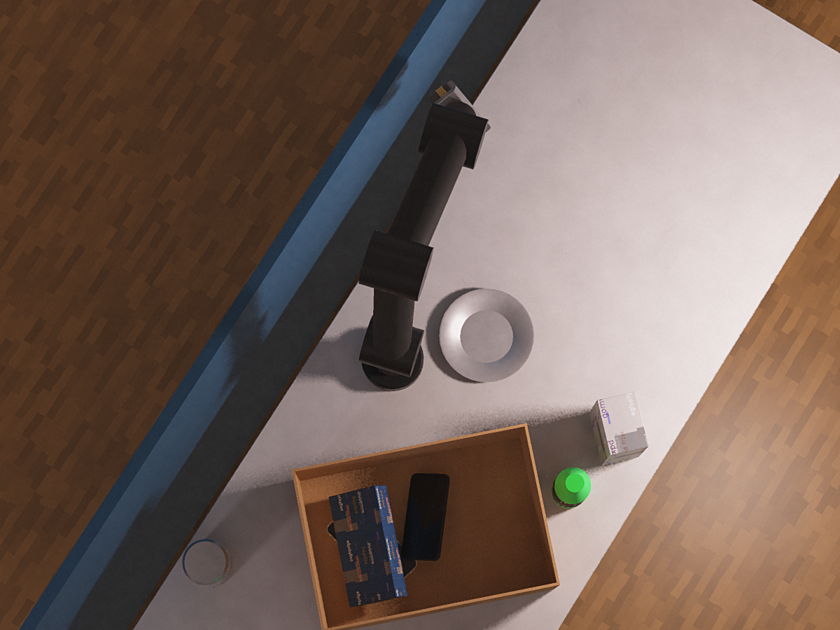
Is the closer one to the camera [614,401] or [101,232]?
[614,401]

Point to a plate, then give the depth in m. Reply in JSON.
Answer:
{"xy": [486, 335], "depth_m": 3.877}

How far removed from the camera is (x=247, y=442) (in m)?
4.499

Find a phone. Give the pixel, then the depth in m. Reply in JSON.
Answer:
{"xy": [425, 516], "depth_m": 3.799}

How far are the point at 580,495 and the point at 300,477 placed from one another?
456 mm

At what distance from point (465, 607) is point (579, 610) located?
0.700 meters

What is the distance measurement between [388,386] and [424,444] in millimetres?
185

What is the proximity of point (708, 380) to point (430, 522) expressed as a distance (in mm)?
523

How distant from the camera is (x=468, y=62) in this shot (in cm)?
428.6

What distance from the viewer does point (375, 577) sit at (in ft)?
12.313

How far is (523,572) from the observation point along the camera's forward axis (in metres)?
3.815

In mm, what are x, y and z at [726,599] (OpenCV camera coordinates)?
(589, 547, 4467)

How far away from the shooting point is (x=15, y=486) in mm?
4501

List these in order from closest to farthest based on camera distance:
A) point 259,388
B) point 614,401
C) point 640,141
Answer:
point 614,401 → point 640,141 → point 259,388

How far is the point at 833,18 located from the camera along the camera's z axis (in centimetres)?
465.1

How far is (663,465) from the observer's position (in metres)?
4.508

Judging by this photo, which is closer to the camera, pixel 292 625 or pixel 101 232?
pixel 292 625

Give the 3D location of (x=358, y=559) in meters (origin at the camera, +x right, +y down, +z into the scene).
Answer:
(-0.099, 0.397, 3.769)

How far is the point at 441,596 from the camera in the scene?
149.97 inches
